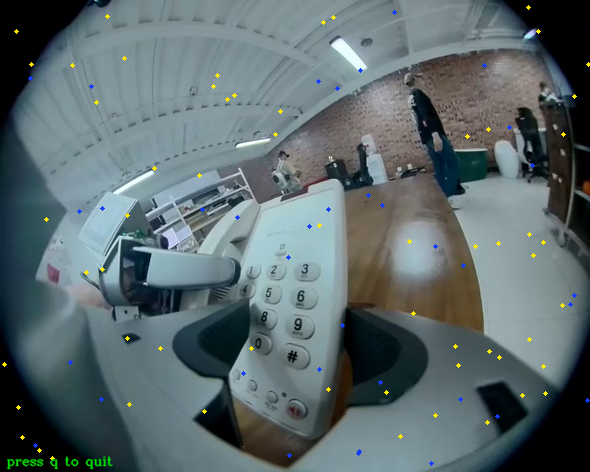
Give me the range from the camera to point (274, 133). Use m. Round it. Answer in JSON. {"estimate_m": 4.2}
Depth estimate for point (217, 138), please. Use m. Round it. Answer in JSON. {"estimate_m": 2.9}
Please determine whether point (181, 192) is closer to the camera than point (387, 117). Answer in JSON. {"estimate": false}
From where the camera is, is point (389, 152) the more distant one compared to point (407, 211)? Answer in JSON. {"estimate": true}
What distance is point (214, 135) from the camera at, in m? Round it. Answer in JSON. {"estimate_m": 2.7}
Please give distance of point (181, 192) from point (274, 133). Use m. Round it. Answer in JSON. {"estimate_m": 4.1}
